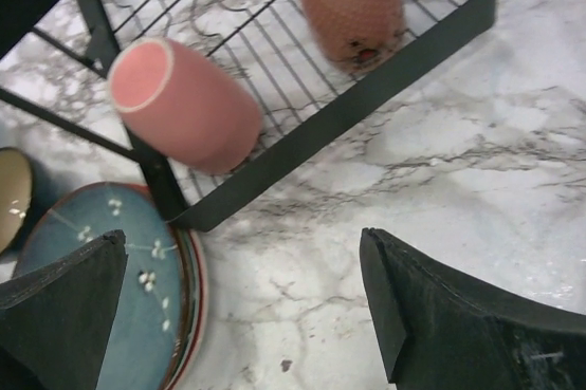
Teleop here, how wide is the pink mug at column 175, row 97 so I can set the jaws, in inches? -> 2.9 inches
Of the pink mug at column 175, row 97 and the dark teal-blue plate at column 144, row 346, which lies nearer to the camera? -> the pink mug
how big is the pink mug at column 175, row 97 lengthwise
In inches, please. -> 4.8 inches
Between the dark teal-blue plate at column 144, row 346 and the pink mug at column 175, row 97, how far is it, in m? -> 0.192 meters
